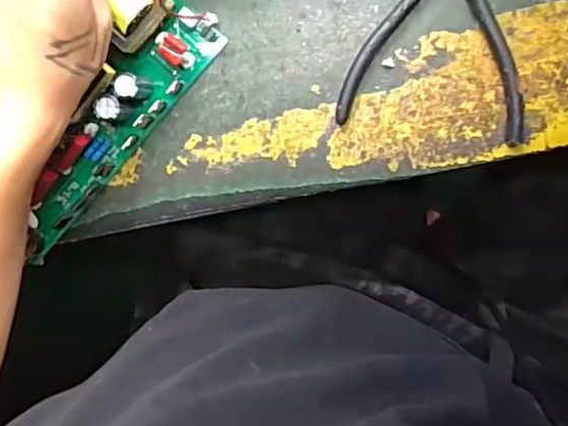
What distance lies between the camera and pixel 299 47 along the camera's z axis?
37.9 cm

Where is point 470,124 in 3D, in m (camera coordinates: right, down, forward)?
(0.119, -0.057, 0.377)

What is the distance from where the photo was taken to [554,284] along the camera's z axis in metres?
0.54

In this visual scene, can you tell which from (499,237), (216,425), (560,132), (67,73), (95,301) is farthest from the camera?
(95,301)

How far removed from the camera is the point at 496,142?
0.38 metres

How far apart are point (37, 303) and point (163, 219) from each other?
2.290 feet

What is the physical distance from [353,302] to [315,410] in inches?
5.42

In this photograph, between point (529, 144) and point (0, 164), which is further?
point (529, 144)

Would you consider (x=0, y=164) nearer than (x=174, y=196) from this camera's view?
Yes

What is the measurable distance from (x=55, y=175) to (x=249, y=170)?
0.13 meters

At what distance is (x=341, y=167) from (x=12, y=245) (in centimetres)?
21.0

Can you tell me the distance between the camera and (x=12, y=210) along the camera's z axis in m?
0.33

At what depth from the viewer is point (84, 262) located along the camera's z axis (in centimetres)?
102.9

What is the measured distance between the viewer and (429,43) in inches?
14.59

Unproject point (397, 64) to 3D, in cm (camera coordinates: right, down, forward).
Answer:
(7.4, -9.7, 37.5)

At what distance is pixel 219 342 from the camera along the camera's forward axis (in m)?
0.34

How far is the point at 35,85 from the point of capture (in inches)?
12.16

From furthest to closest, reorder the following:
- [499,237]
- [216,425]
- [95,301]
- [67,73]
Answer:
[95,301], [499,237], [67,73], [216,425]

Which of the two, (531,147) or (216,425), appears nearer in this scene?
(216,425)

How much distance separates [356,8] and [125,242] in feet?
2.54

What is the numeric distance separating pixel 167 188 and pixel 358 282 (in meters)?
0.17

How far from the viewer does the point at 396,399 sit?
337mm

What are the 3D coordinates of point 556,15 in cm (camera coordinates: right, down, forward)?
(16.9, -12.3, 36.0)
